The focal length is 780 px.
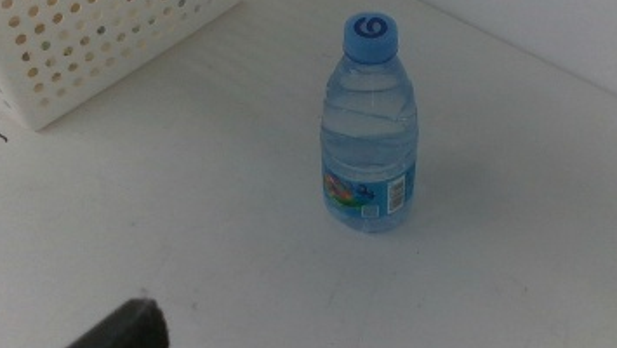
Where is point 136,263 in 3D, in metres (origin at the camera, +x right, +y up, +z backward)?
(-0.119, -0.062, -0.561)

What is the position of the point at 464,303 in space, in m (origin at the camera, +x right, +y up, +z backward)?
(0.107, -0.088, -0.534)

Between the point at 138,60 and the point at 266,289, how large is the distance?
9.82 inches

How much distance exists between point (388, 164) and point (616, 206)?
205 mm

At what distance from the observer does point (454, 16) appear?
0.735 m

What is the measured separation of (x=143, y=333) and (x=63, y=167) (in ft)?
1.772

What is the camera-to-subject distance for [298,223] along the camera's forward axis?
581mm

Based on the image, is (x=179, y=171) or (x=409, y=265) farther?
(x=179, y=171)

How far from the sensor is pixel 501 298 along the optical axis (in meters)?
0.535

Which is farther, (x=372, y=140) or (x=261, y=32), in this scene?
(x=261, y=32)

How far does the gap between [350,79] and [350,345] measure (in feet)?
0.577

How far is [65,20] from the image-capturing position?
1.920ft

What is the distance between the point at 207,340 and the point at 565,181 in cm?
29.5

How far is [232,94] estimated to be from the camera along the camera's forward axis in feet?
2.196

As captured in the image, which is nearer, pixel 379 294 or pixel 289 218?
pixel 379 294

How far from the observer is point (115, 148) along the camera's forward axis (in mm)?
632

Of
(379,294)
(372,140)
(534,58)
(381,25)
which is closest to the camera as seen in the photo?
(381,25)

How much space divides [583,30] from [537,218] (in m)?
0.167

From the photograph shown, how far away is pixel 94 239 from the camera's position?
577 millimetres

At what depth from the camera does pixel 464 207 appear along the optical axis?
0.587 m

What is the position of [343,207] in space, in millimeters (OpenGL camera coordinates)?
(24, -23, -536)

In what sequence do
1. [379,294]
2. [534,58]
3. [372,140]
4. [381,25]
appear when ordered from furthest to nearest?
[534,58]
[379,294]
[372,140]
[381,25]

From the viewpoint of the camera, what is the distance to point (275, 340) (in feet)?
1.707
